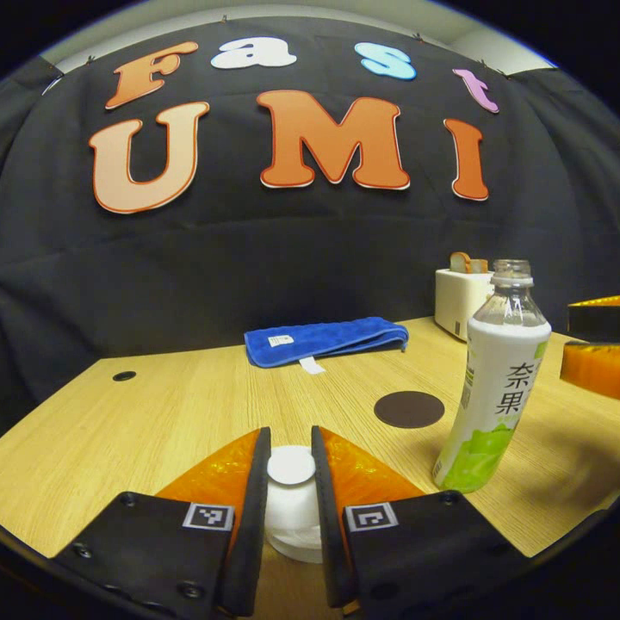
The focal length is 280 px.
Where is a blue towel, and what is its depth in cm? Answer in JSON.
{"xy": [276, 345], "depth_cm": 59.0}
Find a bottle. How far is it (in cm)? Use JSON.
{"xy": [476, 431], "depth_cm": 14.2}
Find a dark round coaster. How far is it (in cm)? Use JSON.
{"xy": [407, 410], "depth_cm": 32.8}
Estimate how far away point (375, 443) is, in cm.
27.4
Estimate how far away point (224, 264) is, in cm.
59.2
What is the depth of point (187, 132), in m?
0.464
